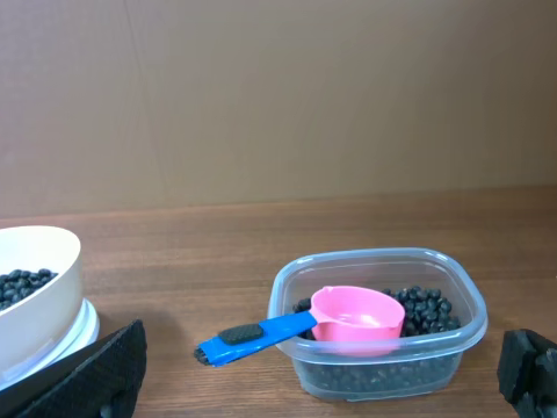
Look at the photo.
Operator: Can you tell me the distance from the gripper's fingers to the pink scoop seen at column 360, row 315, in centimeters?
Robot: Around 22.6 centimeters, I'd say.
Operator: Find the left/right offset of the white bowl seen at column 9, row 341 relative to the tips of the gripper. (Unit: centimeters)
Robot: 22.2 centimeters left or so.
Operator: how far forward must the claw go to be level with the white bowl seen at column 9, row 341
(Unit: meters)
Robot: The white bowl seen at column 9, row 341 is 0.123 meters ahead.
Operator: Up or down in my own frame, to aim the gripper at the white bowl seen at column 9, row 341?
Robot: In the end effector's frame, the vertical direction toward the white bowl seen at column 9, row 341 is down.
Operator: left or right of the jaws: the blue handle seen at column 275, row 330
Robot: From what I can see, left.
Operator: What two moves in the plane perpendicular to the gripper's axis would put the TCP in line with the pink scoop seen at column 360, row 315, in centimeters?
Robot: To center the pink scoop seen at column 360, row 315 on the tool axis, the gripper moves 2.5 centimeters right and 13.9 centimeters down.
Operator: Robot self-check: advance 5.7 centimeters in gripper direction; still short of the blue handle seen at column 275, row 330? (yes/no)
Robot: yes
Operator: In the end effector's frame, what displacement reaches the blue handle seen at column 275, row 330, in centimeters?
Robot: You'd move 3.5 centimeters left, 10.2 centimeters down and 11.7 centimeters forward.
